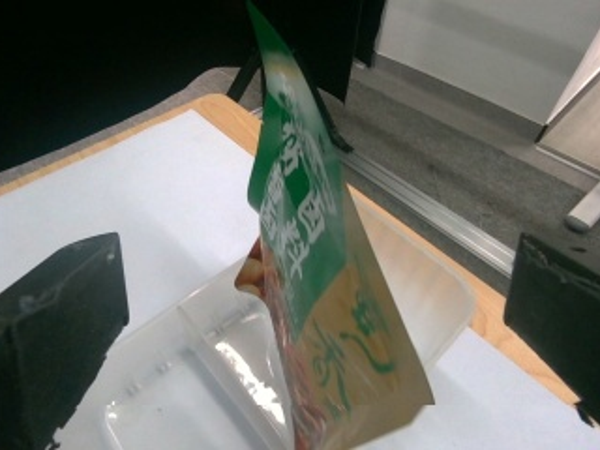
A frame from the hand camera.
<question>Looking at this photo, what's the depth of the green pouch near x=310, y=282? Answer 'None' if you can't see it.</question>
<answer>17.4 centimetres or so.</answer>
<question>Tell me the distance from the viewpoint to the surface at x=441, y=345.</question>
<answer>22.8 centimetres or so.</answer>
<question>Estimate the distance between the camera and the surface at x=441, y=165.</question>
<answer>It's 142.3 centimetres away.</answer>
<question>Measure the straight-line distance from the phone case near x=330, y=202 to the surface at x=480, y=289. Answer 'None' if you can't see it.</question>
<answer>None</answer>
